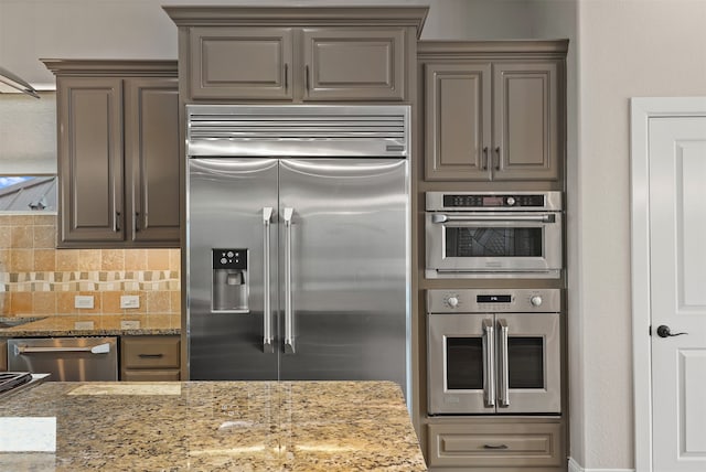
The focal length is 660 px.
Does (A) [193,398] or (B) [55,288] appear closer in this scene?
(A) [193,398]

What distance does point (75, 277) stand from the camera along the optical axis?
13.9 ft

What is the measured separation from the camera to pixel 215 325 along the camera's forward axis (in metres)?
3.28

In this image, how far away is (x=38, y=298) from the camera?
4.23m

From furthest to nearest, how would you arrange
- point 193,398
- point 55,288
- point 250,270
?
point 55,288 → point 250,270 → point 193,398

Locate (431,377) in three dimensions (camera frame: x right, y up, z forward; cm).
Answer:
(41, -74, 344)

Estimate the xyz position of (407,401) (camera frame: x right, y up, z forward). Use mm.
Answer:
(273, -829, 3289)

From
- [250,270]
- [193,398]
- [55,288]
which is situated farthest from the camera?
[55,288]

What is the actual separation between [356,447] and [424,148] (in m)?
2.37

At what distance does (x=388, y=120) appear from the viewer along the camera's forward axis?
3.32 meters

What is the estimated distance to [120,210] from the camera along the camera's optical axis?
148 inches

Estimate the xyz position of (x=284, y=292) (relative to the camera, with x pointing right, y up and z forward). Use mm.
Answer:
(-342, -282, 3266)

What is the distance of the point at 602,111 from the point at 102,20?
3156 millimetres

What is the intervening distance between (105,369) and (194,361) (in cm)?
59

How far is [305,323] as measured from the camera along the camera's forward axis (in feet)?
10.8

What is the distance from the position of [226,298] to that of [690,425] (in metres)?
2.41

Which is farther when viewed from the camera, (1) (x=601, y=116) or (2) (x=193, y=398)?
(1) (x=601, y=116)

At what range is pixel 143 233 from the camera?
12.4ft

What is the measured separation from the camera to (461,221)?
11.3 ft

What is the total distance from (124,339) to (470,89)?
2288mm

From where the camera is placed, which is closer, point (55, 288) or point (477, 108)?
point (477, 108)

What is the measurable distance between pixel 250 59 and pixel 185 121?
1.50 ft

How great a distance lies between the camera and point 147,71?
378 cm
